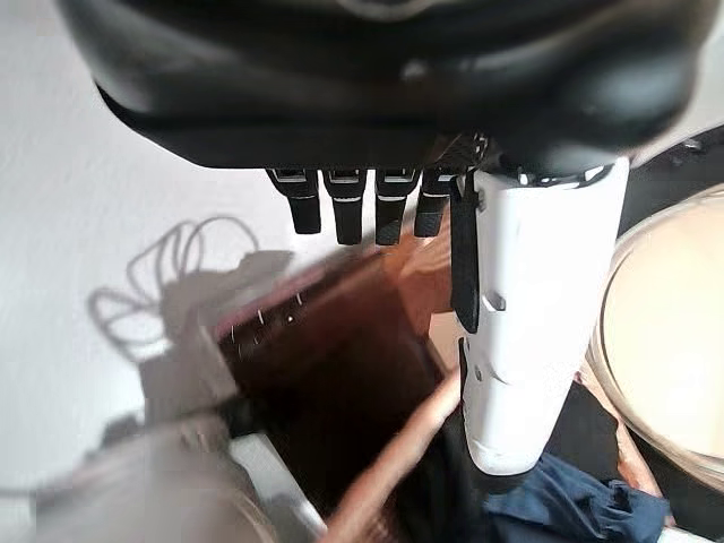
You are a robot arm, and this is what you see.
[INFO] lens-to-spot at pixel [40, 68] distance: 529 millimetres.
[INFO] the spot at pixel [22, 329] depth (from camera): 460 millimetres.
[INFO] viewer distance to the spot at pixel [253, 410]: 530 millimetres.
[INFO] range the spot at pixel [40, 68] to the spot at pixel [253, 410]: 587 millimetres.
